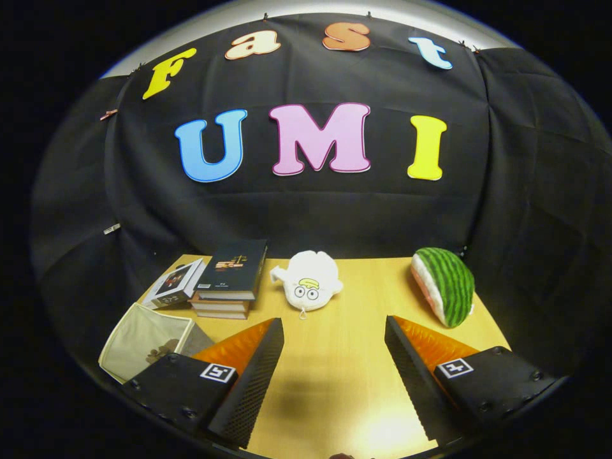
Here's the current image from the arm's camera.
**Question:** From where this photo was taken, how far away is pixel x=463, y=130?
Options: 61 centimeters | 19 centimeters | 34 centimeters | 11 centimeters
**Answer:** 61 centimeters

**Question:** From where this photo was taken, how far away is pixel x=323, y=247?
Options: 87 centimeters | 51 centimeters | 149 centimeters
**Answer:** 87 centimeters

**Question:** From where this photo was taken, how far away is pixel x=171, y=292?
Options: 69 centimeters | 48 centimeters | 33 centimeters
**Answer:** 48 centimeters

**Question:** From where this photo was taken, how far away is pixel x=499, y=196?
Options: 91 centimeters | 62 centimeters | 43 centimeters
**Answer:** 62 centimeters

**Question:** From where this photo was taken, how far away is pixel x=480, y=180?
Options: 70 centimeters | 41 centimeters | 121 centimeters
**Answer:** 70 centimeters

